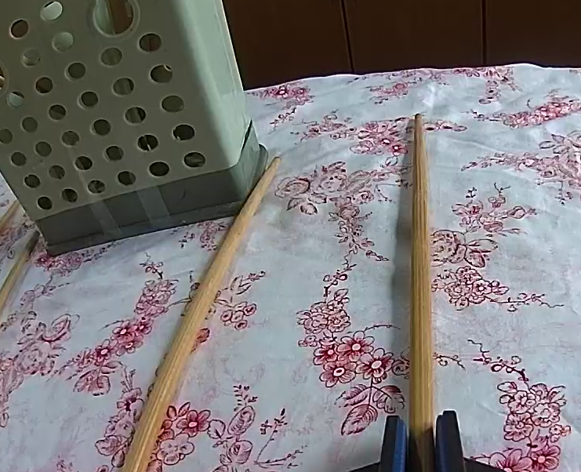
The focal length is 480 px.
The depth of the point at x=482, y=110 is 10 inches.
From the lens, the point at x=260, y=30 is about 52 inches away.
Relative to the camera, the point at x=484, y=88 sits at a depth of 11 inches.
From the lens, the point at x=349, y=133 is about 10 inches away.
